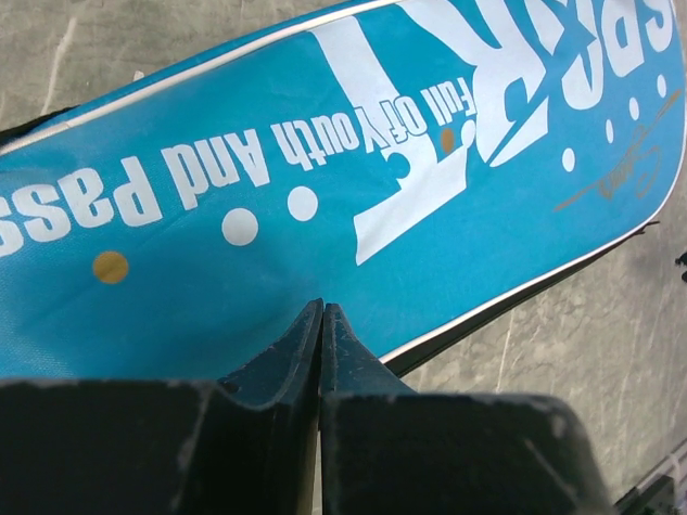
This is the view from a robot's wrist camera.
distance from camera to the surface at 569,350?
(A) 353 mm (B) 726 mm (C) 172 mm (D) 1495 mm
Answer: A
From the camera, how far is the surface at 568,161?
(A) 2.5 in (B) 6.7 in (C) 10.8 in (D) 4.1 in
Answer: C
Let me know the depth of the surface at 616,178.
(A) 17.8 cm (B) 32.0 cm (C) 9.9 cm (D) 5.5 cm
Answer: B
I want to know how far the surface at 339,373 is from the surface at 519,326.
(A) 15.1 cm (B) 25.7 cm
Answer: B
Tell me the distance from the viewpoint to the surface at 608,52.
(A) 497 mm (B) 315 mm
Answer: B
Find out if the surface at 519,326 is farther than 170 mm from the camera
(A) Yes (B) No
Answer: A
